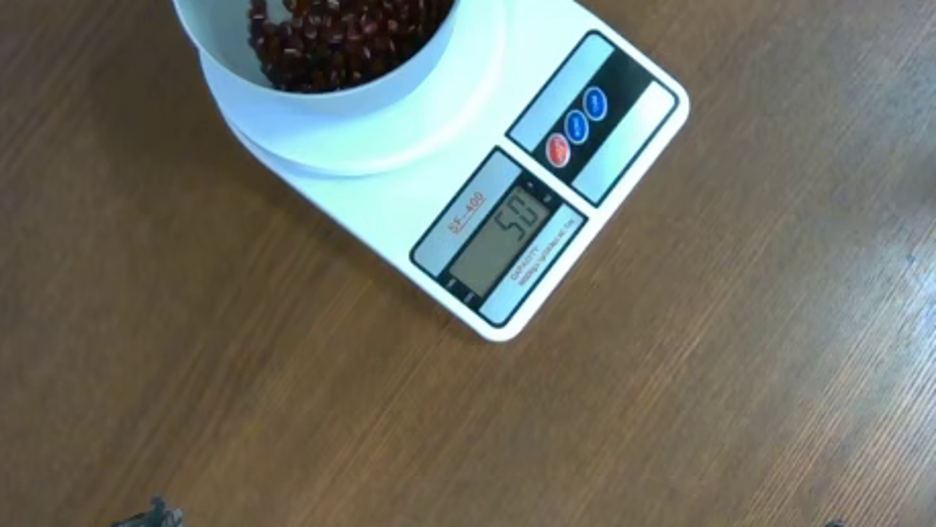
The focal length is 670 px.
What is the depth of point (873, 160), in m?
0.326
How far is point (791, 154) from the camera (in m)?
0.329
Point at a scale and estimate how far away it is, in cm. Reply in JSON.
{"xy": [477, 178], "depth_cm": 31.1}
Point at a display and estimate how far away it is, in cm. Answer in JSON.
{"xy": [513, 225], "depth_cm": 31.2}
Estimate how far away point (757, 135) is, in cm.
33.0
